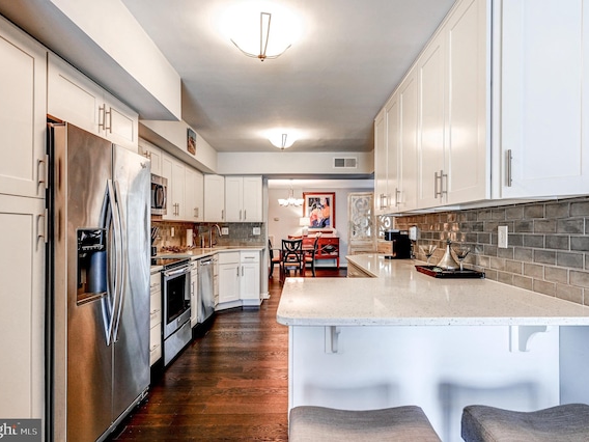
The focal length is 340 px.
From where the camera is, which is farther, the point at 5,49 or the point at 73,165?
the point at 73,165

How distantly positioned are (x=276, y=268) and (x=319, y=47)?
810 centimetres

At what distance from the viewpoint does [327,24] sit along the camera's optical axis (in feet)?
6.46

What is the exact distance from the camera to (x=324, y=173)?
5339 millimetres

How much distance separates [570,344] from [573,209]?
0.54m

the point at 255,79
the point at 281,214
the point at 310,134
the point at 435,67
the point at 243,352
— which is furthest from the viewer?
the point at 281,214

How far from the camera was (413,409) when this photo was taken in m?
1.10

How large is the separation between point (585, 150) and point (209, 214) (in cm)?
483

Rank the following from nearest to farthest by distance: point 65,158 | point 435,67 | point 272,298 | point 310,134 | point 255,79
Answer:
1. point 65,158
2. point 435,67
3. point 255,79
4. point 310,134
5. point 272,298

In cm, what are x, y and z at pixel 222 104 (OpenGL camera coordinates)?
(-68, 111, -327)

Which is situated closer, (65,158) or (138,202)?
(65,158)

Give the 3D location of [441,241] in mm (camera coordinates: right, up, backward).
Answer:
(1199, -165, -2764)

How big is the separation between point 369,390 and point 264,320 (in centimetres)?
312

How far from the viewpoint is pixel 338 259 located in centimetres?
952

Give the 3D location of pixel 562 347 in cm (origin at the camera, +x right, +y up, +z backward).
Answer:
(110, -52, -138)

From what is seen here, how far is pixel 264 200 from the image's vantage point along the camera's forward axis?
566 cm

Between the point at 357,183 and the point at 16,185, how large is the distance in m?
8.48

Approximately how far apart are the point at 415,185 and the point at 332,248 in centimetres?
720

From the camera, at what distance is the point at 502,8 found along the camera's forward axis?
134 centimetres

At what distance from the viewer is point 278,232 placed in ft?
33.7

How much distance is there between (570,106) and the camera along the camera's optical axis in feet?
3.87

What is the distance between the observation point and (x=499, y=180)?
137 cm

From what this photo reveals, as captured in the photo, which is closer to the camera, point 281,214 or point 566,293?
point 566,293
